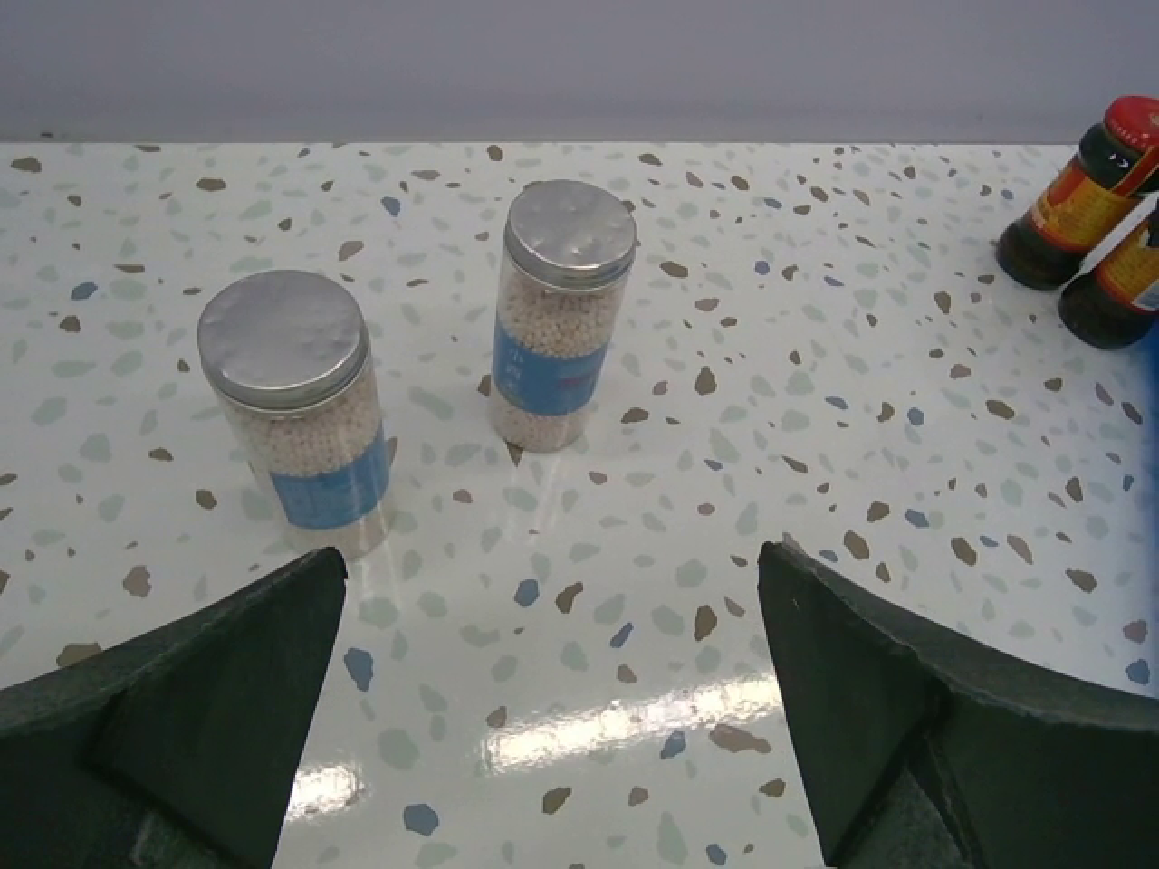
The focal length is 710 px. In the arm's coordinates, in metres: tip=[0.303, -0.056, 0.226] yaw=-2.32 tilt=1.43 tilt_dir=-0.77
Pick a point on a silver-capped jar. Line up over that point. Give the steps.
Silver-capped jar: at (569, 236)
Going straight down, the gripper lands at: (502, 750)
Offset right in the image ≈ 0.010 m
Offset up in the image ≈ 0.179 m
Image right, in the arm's axes = (cos(yaw), sin(yaw)) = (cos(-2.32), sin(-2.32)) = (-0.681, -0.732)
Image up, in the arm's axes = (-sin(yaw), cos(yaw)) = (0.732, -0.681)
Move = offset right · image right + offset up · image up = 0.010 · (-0.681, -0.732) + 0.179 · (0.732, -0.681) = (0.124, -0.129) m
Target = tip + move = (0.303, -0.056) + (0.124, -0.129) = (0.427, -0.185) m
Distance to move = √(0.124² + (-0.129)²) = 0.179 m
Lined up before moving (within 0.02 m)? 0.179 ≥ 0.02, so no
